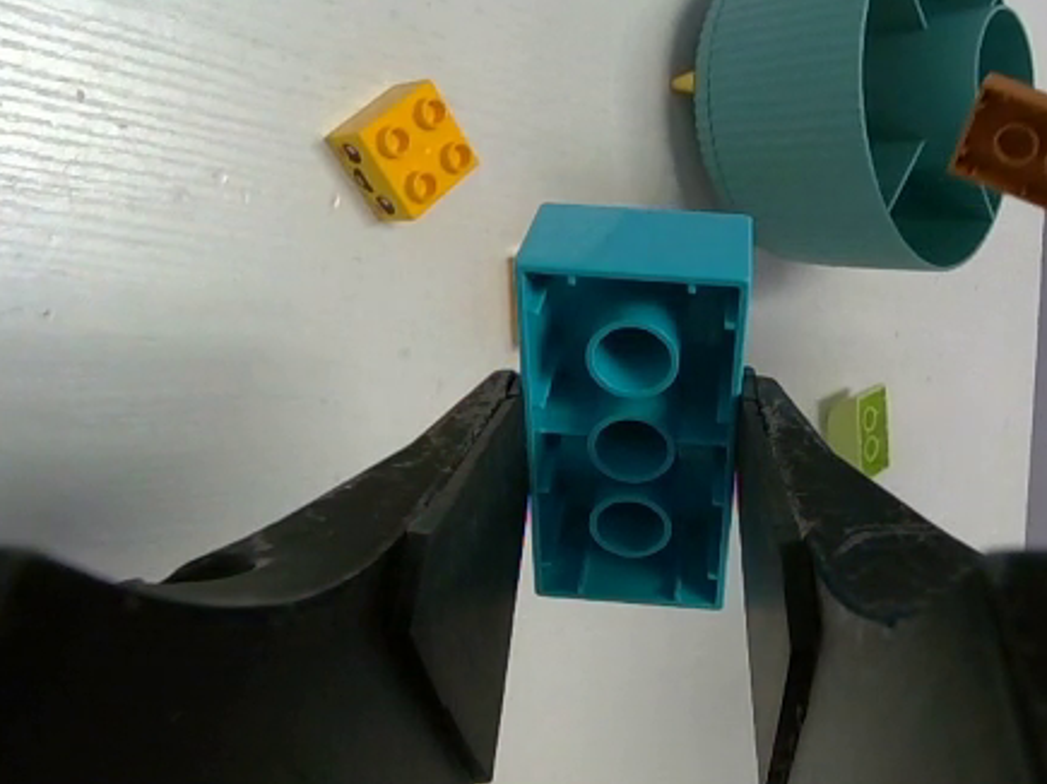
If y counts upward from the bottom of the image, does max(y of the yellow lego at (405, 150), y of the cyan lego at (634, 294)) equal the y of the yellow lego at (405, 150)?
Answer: yes
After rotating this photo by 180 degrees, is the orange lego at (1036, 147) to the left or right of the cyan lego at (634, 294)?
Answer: left
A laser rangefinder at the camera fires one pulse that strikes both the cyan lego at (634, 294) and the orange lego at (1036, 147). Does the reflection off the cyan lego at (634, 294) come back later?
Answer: no
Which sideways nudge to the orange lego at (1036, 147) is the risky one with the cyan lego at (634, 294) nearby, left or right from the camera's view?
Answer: left
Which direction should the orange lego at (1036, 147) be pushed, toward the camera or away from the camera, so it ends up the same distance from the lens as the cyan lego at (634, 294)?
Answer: toward the camera
